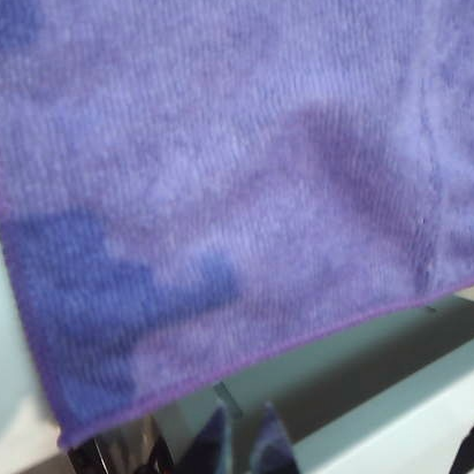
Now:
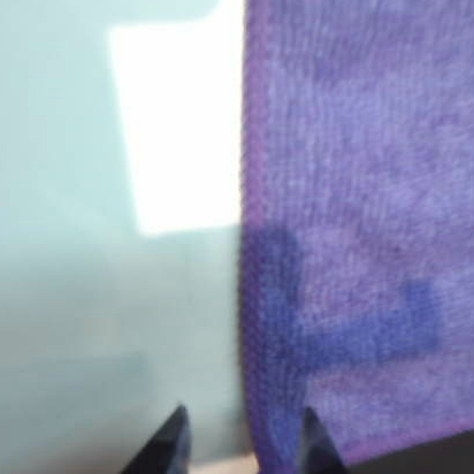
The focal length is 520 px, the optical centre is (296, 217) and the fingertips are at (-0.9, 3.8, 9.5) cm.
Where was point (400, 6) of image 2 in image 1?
[92, 35]
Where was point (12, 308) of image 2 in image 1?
out of view
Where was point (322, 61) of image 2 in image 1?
[34, 86]
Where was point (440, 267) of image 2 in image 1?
[189, 237]
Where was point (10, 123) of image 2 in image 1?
out of view
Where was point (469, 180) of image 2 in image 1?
[192, 163]
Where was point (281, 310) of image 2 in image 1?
[51, 296]
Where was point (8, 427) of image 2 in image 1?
out of view
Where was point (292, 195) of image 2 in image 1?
[32, 197]
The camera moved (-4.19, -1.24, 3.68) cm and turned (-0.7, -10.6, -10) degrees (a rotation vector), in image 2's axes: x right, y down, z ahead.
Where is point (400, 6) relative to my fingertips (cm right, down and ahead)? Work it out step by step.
In image 1: (92, 35)
Lens distortion: small
Without the rotation = (92, 35) rotated by (0.7, 10.6, 10) degrees = (228, 13)
Disparity in x = 228 - 400 = -172 px
Pixels from centre = 228 - 296 = -68 px
Depth = (focal length * move right - pixels from centre * move ahead) / disparity = (520 * (-4.19) - (-68) * 3.68) / (-172) = (-2178.8 - (-250.24)) / (-172) = -1928.56 / (-172) = 11.2 cm
Right of the camera = (x - centre x) * depth / focal length = (400 - 296) * 11.2 / 520 = 2.2 cm
Down from the camera = (y - centre y) * depth / focal length = (6 - 217) * 11.2 / 520 = -4.5 cm
Offset = (right, down, depth) - fingertips = (2.2, -4.5, 11.2) - (-0.9, 3.8, 9.5) = (3.1, -8.3, 1.7) cm
Between the fingers? no
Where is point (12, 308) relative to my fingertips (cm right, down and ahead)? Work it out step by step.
In image 1: out of view, so can't triangulate
Depth by eye: about 10.9 cm
Right of the camera = (x - centre x) * depth / focal length = (12 - 296) * 10.9 / 520 = -6.0 cm
Down from the camera = (y - centre y) * depth / focal length = (308 - 217) * 10.9 / 520 = 1.9 cm
Offset = (right, down, depth) - fingertips = (-6.0, 1.9, 10.9) - (-0.9, 3.8, 9.5) = (-5.1, -1.9, 1.4) cm
Between the fingers? no
